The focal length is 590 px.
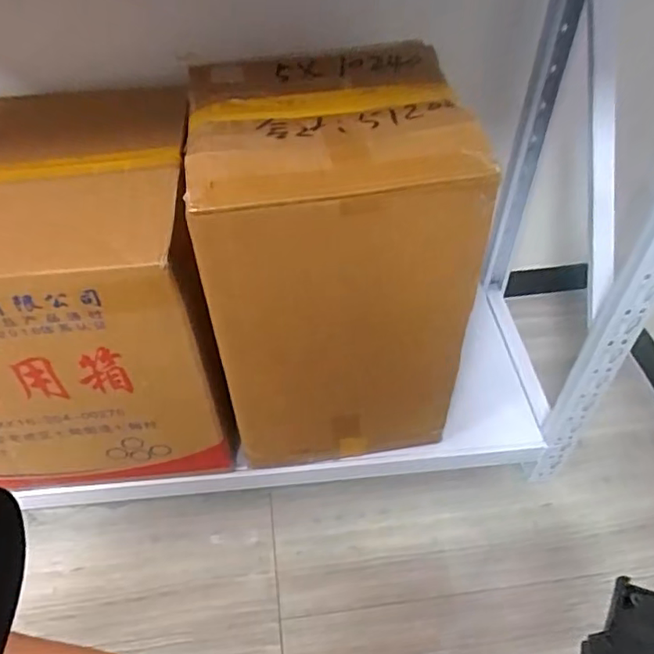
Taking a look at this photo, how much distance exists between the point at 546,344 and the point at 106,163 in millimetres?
1019

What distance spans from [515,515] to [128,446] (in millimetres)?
665

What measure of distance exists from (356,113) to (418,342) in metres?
0.30

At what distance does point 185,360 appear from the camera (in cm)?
70.5

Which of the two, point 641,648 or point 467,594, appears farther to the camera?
point 467,594

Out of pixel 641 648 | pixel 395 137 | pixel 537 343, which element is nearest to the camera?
pixel 641 648

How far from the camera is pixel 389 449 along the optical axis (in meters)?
0.97

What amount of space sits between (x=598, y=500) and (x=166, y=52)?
986 mm

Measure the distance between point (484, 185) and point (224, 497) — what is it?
731 millimetres

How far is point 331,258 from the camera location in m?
0.65

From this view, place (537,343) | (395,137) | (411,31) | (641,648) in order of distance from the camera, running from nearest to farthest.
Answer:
(641,648) < (395,137) < (411,31) < (537,343)

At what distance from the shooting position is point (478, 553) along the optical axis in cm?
100.3

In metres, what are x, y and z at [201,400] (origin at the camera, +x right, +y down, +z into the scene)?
(-0.166, 0.097, 0.771)

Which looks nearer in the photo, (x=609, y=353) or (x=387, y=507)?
(x=609, y=353)

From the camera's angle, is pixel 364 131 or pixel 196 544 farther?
pixel 196 544

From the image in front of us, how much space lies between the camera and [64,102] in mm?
828

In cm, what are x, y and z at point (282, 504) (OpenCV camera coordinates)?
(-8.1, 31.9, 105.8)

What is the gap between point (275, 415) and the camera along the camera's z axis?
2.846 ft

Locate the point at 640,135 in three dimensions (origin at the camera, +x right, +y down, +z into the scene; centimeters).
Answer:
(51.1, -31.2, 96.6)

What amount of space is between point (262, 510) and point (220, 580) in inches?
5.32

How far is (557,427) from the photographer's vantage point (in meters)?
0.94

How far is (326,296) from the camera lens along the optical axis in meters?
0.71

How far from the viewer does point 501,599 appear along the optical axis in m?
0.95
